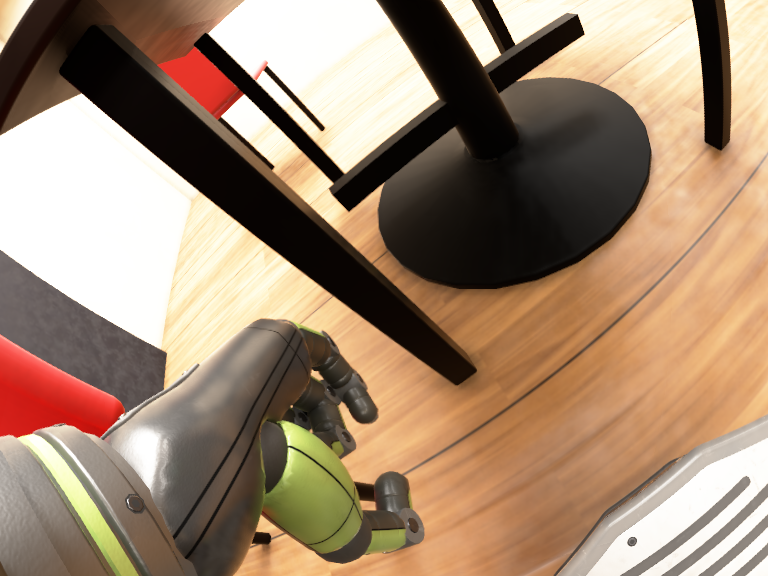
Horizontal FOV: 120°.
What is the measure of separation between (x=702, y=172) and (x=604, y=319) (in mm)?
401

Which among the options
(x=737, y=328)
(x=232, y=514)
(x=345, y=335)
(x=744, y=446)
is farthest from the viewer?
(x=345, y=335)

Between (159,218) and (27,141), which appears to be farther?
(159,218)

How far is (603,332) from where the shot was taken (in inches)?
20.79

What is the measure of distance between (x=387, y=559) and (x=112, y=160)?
2.890 metres

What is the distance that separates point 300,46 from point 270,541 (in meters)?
2.972

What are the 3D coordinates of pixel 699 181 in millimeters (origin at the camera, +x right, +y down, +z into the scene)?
(631, -213, 519)

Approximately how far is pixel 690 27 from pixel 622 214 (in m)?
0.924

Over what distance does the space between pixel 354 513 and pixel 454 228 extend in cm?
74.8

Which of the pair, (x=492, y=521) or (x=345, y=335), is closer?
(x=492, y=521)

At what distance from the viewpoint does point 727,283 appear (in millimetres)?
418

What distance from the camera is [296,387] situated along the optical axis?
11.6 centimetres

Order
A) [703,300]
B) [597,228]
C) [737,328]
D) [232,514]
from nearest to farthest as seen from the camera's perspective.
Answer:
1. [232,514]
2. [737,328]
3. [703,300]
4. [597,228]

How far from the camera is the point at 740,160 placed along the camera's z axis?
468 mm

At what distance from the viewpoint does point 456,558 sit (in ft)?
1.531

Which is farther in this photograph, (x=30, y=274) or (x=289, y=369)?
(x=30, y=274)

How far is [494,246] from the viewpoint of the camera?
0.715m

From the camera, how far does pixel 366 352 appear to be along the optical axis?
808 mm

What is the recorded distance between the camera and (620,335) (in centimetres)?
50.7

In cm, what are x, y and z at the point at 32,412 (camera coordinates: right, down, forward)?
(-31.7, 11.2, 20.8)

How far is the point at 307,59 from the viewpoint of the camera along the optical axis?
7.954ft

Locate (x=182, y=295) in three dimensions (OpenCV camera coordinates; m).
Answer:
(-1.061, 0.040, 1.732)

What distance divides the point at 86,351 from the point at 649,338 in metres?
1.709
